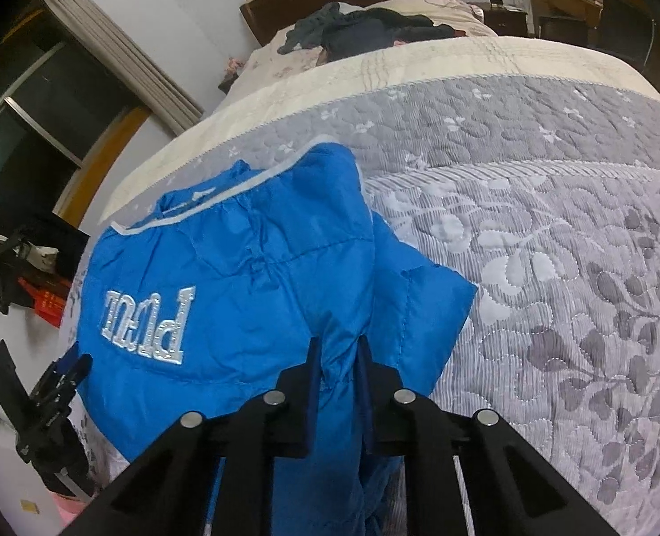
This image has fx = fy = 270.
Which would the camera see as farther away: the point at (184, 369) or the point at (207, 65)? the point at (207, 65)
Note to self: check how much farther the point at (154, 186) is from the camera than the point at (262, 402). 0.378 metres
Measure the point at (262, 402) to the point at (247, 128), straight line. 0.395 metres
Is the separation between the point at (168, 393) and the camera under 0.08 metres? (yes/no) no
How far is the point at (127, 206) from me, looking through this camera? 0.501 metres
